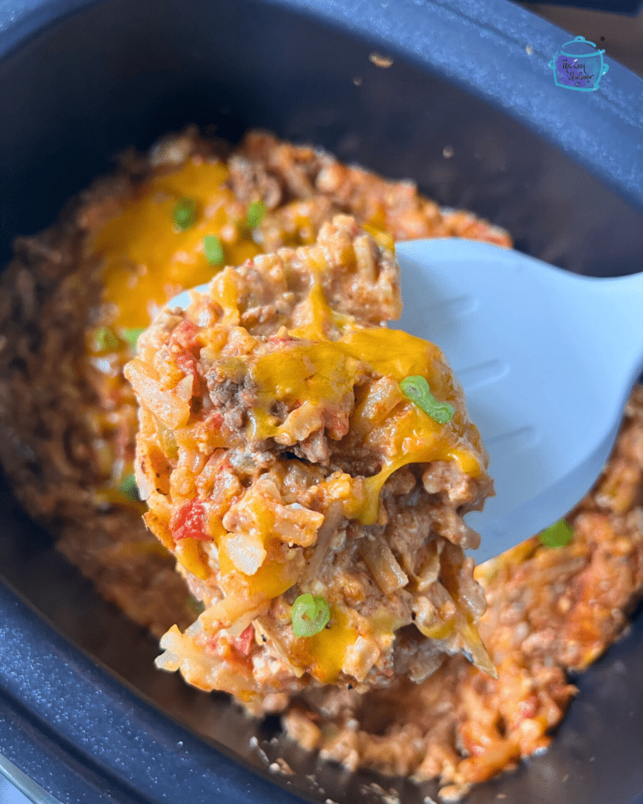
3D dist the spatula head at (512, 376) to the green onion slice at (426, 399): 0.056 m
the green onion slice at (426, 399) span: 0.014 m
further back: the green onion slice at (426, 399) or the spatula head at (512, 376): the spatula head
